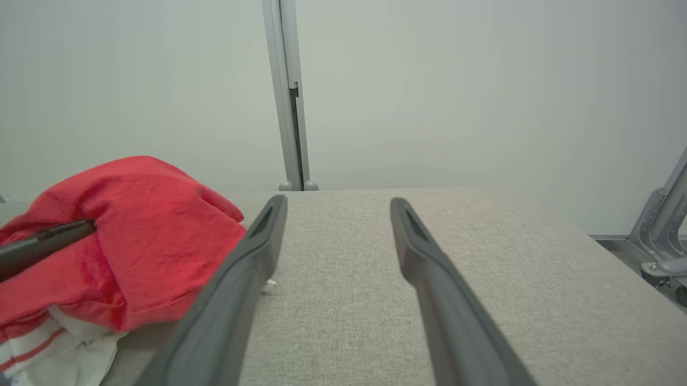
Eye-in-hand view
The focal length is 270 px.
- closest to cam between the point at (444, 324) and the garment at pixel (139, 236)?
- The point at (444, 324) is the nearer one.
